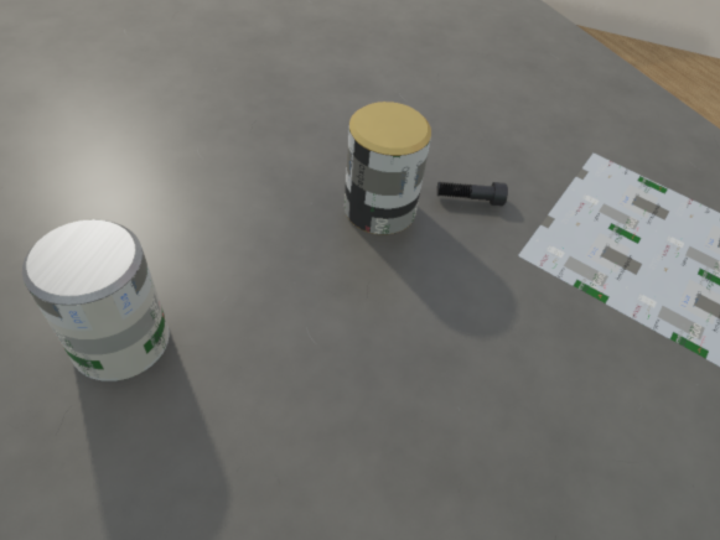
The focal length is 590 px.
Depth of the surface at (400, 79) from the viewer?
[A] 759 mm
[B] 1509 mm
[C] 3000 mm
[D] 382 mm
[A]
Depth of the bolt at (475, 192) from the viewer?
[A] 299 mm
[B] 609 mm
[B]
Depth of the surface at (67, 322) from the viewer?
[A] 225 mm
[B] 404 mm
[B]
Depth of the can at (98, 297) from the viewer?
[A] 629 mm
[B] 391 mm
[B]
